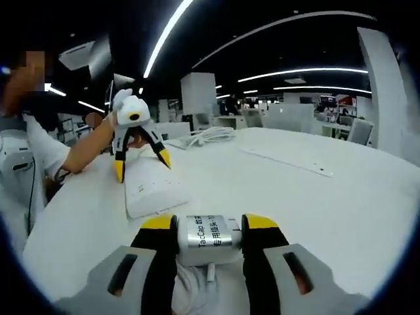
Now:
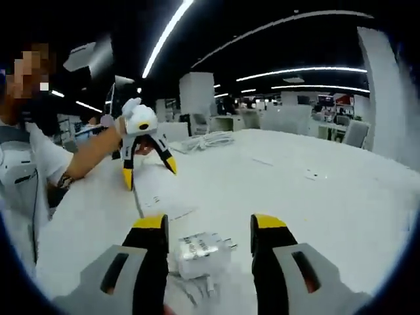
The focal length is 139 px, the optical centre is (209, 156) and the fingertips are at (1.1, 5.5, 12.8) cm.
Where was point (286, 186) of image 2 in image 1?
[287, 180]
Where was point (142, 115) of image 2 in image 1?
[132, 106]
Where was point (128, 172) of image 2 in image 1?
[119, 164]
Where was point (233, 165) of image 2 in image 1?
[231, 159]
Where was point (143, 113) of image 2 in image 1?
[133, 104]
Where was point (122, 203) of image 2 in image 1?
[113, 195]
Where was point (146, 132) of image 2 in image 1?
[137, 124]
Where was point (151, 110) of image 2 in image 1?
[143, 102]
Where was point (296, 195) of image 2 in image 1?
[298, 189]
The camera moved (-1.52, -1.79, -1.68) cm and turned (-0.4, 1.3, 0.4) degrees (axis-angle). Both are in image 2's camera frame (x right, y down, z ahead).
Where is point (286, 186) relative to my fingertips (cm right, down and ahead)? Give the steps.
Same point in image 1: (287, 180)
Lens distortion: too large to triangulate
Depth by eye ≈ 24.8 cm
Right of the camera ≈ 15.6 cm
Down from the camera ≈ 6.1 cm
From the fingertips = (right, down, depth) - fingertips = (15.6, 6.1, 24.8) - (1.1, 5.5, 12.8) = (14.5, 0.6, 12.0) cm
Would the fingertips close on that exact spot? no
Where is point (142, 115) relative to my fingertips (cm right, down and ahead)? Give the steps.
Same point in image 1: (132, 106)
Lens distortion: too large to triangulate
Depth by eye ≈ 26.2 cm
Right of the camera ≈ -14.2 cm
Down from the camera ≈ -8.8 cm
From the fingertips = (right, down, depth) - fingertips = (-14.2, -8.8, 26.2) - (1.1, 5.5, 12.8) = (-15.3, -14.3, 13.4) cm
Would the fingertips close on that exact spot? no
